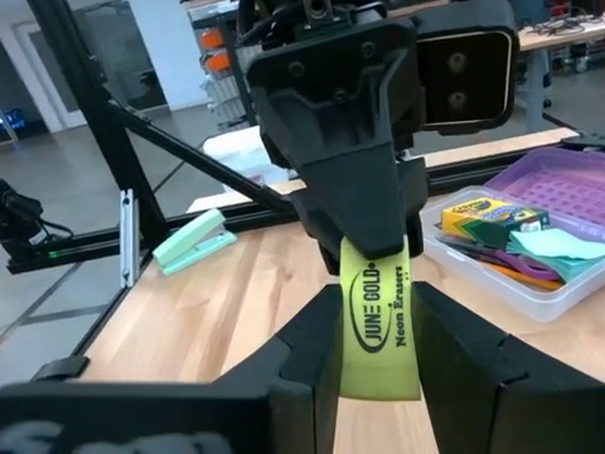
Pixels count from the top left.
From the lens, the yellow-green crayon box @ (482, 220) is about 17.9in away.
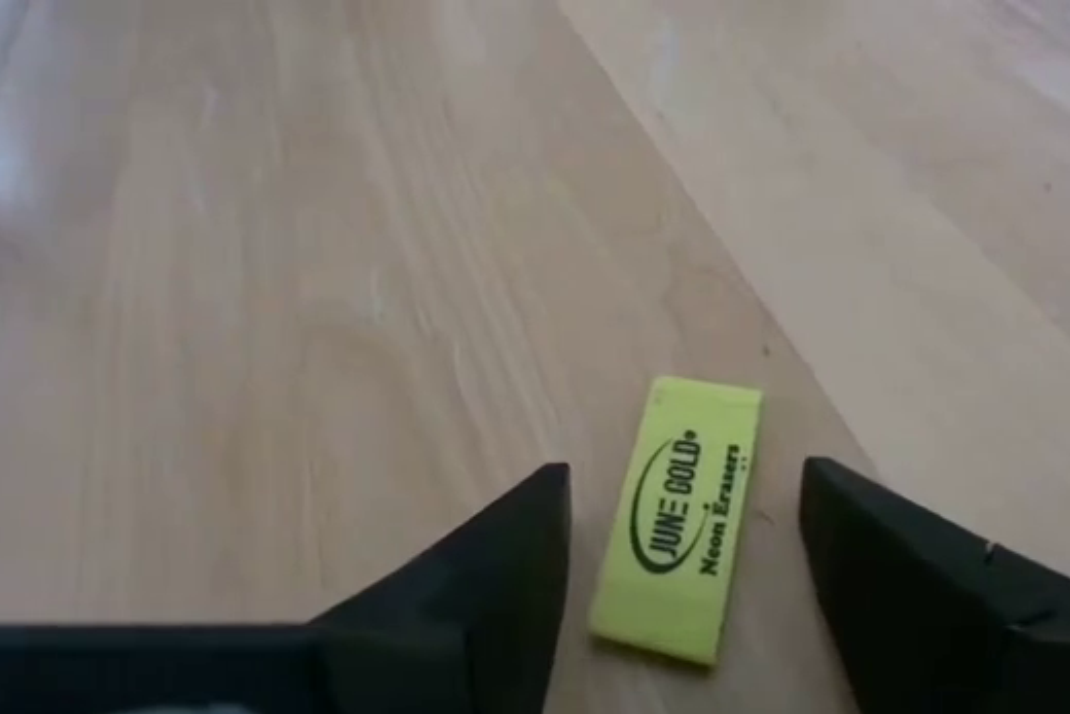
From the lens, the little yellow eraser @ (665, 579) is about 3.7in away.
